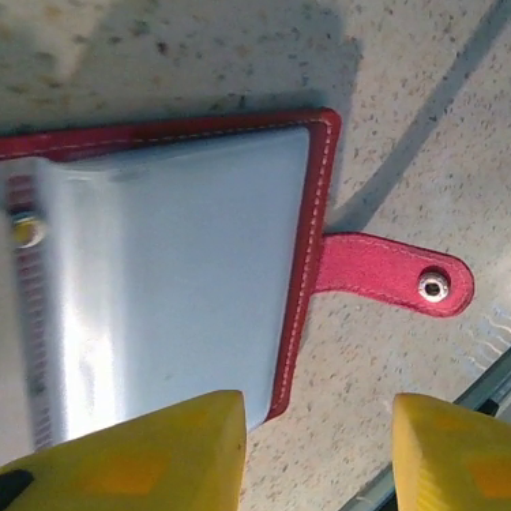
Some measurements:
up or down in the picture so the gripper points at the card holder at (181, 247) Up
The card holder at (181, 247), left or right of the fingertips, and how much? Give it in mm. Left by 29 millimeters
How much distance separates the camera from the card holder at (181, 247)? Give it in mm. About 111 millimeters
